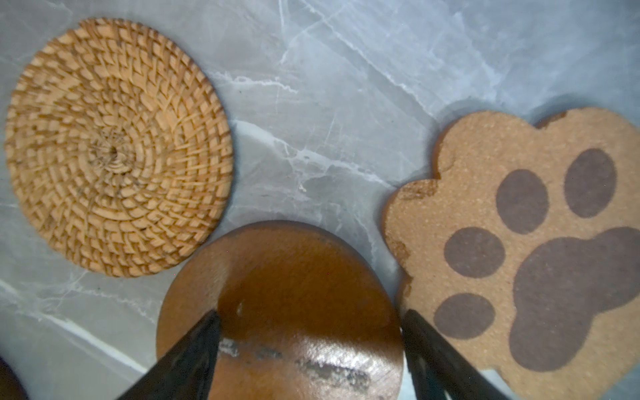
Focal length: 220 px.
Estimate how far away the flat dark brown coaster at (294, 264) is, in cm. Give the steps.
True size ≈ 9.9 cm
Edges: (161, 310), (396, 310)
Size in the image = 396 - 161 = 235 px
Distance from the camera = focal length × true size / size in the image = 220 × 9.9 / 235 = 9.3 cm
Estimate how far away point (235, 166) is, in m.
0.104
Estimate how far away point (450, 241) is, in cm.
9.4
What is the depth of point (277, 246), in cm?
9.0
